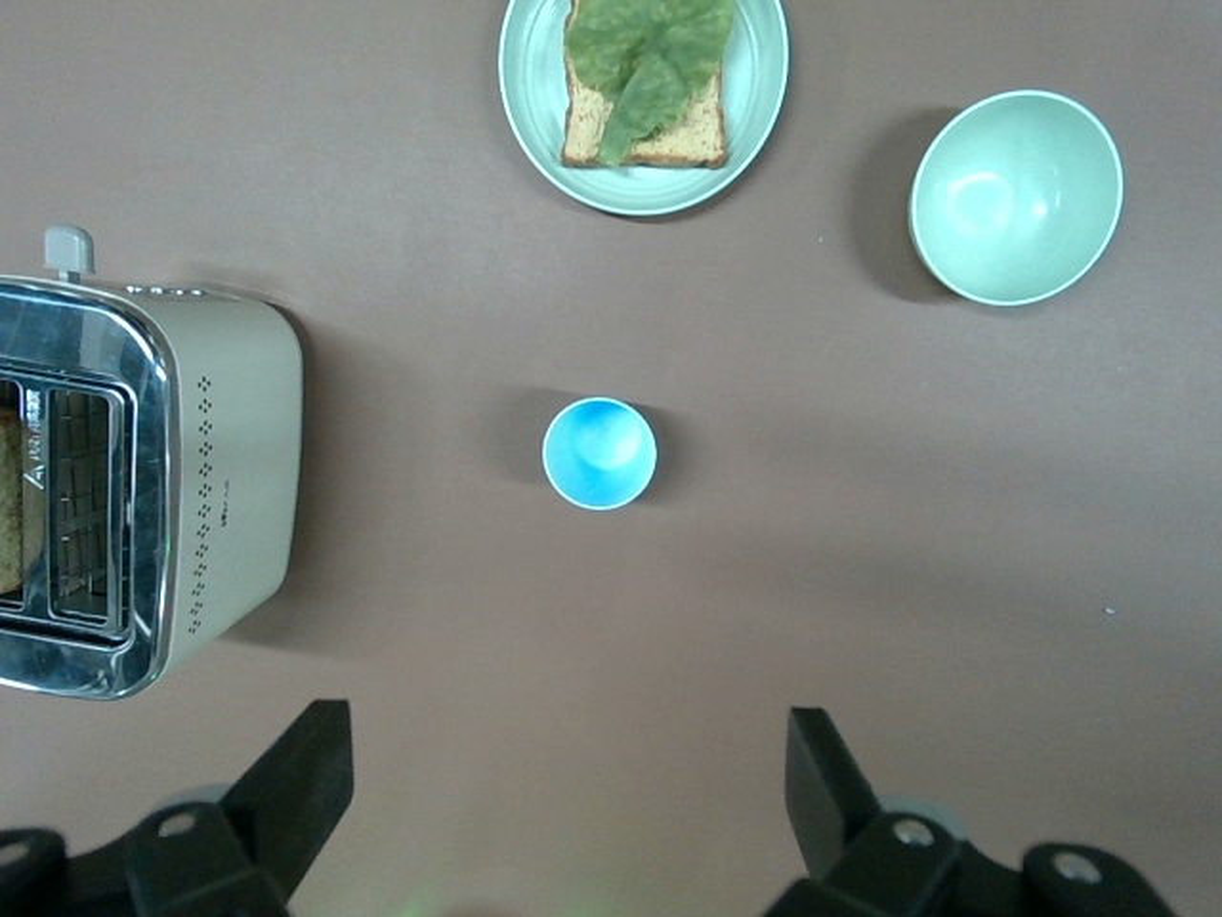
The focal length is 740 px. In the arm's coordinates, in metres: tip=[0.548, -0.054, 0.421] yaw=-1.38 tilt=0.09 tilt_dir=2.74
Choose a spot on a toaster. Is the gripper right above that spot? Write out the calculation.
Toaster: at (149, 400)
Spot straight below the gripper: (630, 459)
Offset right in the picture ≈ -0.262 m
Offset up in the picture ≈ 0.064 m
Picture right, in the arm's axes = (cos(yaw), sin(yaw)) = (cos(-1.38), sin(-1.38)) = (0.190, -0.982)
Picture up, in the arm's axes = (-sin(yaw), cos(yaw)) = (0.982, 0.190)
Move = offset right * picture right + offset up * picture up = -0.262 * (0.190, -0.982) + 0.064 * (0.982, 0.190) = (0.013, 0.269) m
Target = tip + move = (0.548, -0.054) + (0.013, 0.269) = (0.561, 0.215) m
Distance to move = sqrt(0.013^2 + 0.269^2) = 0.269 m
Lined up (within 0.02 m)? 0.269 >= 0.02, so no
